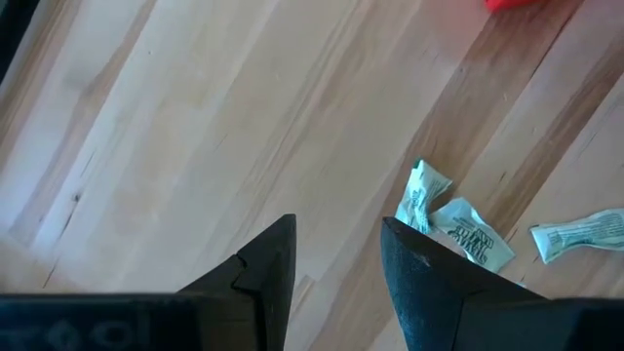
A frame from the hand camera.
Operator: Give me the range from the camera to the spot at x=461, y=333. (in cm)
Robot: 6.3 cm
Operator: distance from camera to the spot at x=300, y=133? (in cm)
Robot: 23.1 cm
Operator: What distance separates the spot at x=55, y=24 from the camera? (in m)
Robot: 0.262 m
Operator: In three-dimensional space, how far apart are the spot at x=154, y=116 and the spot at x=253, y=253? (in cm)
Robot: 21.6 cm
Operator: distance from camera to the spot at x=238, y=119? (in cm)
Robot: 23.9 cm
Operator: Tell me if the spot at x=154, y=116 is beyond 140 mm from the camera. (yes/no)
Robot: Yes
